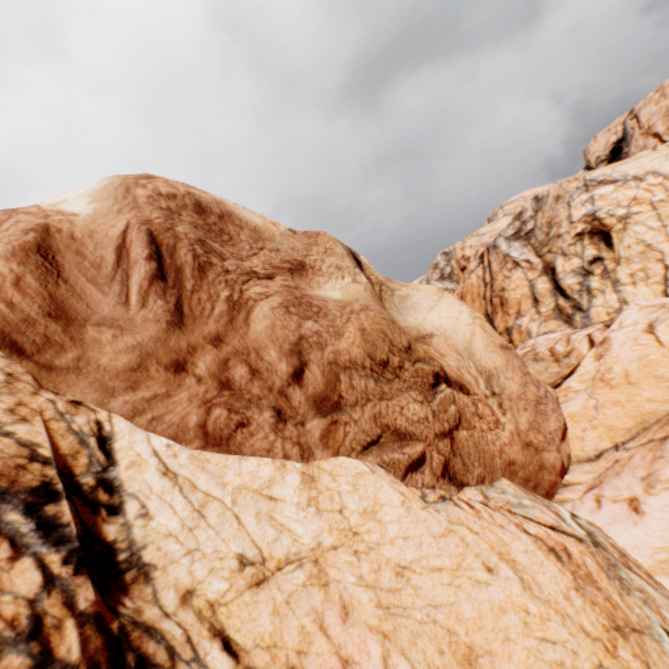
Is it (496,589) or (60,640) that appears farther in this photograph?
(496,589)

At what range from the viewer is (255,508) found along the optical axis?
7098 millimetres

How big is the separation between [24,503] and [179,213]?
715 cm

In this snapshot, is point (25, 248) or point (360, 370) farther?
point (360, 370)

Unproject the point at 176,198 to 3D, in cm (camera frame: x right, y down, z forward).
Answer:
(-400, -344, 1020)

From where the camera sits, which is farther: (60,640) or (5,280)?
(5,280)

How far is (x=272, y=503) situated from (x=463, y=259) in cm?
4019

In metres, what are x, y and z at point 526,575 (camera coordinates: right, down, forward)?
(3.00, 3.76, 7.04)

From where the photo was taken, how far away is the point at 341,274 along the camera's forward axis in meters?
12.0

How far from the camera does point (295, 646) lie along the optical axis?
17.3ft

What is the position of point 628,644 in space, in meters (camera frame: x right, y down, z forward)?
(4.18, 4.40, 6.52)

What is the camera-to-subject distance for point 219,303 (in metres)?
8.90

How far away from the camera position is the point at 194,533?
6.18m

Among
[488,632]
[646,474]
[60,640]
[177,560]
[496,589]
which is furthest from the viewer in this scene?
[646,474]

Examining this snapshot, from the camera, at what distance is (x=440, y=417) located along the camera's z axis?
10.5 meters

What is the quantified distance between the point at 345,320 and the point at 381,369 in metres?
1.49

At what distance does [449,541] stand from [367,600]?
182 cm

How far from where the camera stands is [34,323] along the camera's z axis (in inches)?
283

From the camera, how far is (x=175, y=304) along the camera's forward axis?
328 inches

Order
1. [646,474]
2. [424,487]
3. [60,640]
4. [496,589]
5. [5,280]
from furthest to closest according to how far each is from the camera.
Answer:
1. [646,474]
2. [424,487]
3. [5,280]
4. [496,589]
5. [60,640]

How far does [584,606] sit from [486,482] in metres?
4.06

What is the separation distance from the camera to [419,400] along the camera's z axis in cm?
1034

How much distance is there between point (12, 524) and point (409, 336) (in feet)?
32.9
